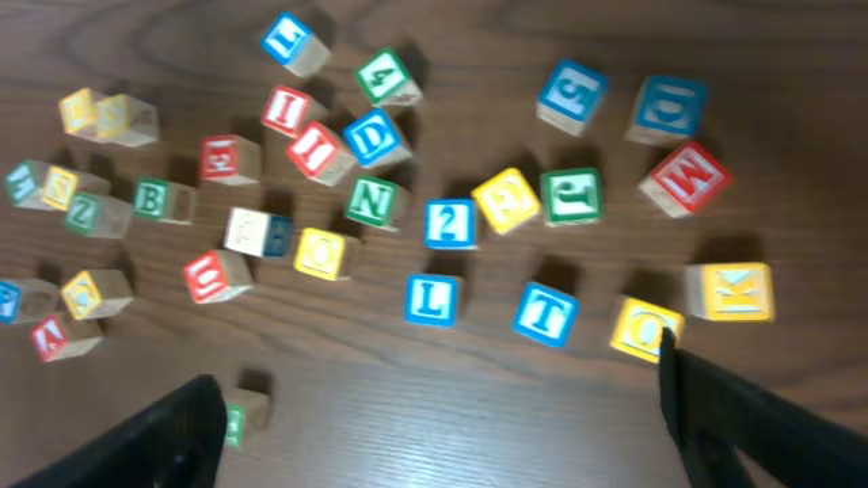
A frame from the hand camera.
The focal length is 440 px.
[request] If the photo is rotated 90 degrees clockwise, which ends up farther left: the blue-lettered cube @ (547, 313) or the yellow block @ (505, 197)?
[reply] the blue-lettered cube
[request] If this picture were rotated 90 degrees clockwise, which of the yellow block @ (505, 197) or the blue-lettered cube @ (547, 313) would be further left?
[reply] the blue-lettered cube
